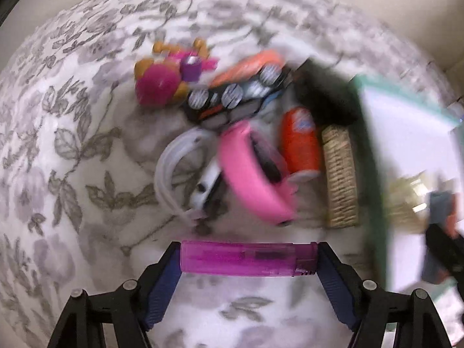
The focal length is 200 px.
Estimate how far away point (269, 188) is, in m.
0.10
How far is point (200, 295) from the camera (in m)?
0.12
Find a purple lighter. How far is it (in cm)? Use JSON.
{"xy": [265, 260], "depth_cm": 10.5}
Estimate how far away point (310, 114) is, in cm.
13.6
